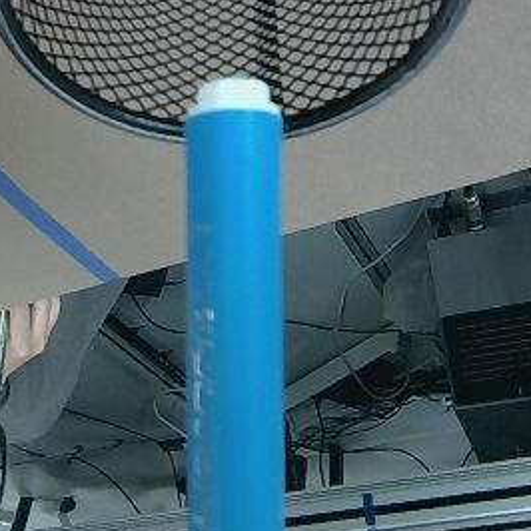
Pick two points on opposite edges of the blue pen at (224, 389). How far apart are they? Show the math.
Actual size ~ 1.4 cm
Edge pixels: (186, 389), (282, 389)
Size in the image = 282 - 186 = 96 px
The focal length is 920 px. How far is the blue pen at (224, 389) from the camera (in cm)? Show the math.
Depth = focal length * actual size / size in the image = 920 * 1.4 / 96 = 13.4 cm
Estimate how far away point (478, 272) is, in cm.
156.0
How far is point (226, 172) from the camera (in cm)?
12.9
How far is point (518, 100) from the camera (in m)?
0.335
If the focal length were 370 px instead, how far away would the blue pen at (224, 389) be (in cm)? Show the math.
Depth = focal length * actual size / size in the image = 370 * 1.4 / 96 = 5.4 cm
